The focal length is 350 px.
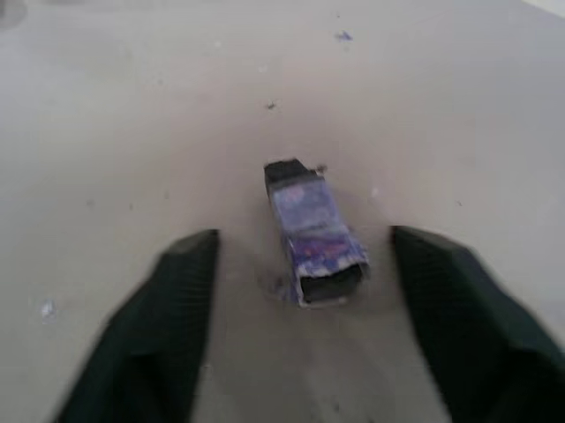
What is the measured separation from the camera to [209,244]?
9.3cm

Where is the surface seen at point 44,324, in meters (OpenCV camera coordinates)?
(-0.062, 0.030, 0.092)

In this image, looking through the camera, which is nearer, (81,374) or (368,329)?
(81,374)

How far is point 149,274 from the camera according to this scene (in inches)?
2.88

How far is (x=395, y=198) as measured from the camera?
11.3cm

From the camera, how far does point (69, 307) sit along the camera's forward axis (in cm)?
9.5

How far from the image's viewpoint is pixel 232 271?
3.96 inches

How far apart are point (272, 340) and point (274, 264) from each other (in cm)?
2.2

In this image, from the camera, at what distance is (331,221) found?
9.1 cm

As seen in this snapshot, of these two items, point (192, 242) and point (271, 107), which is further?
point (271, 107)

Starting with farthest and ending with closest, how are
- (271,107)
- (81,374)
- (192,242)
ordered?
1. (271,107)
2. (192,242)
3. (81,374)

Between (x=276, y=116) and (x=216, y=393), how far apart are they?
0.096 meters

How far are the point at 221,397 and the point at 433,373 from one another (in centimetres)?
4.7

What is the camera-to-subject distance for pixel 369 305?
95mm

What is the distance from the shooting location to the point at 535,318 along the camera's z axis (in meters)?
0.065

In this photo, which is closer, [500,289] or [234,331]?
[500,289]

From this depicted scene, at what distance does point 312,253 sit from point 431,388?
0.042m

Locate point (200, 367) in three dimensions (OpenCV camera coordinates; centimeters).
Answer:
(-1.7, 3.4, 7.7)

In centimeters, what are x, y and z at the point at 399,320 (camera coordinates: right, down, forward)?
(3.2, 2.9, 9.2)

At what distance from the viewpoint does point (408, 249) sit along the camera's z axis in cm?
9.2

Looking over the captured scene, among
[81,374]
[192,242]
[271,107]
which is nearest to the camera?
[81,374]

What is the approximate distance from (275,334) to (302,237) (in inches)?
1.03
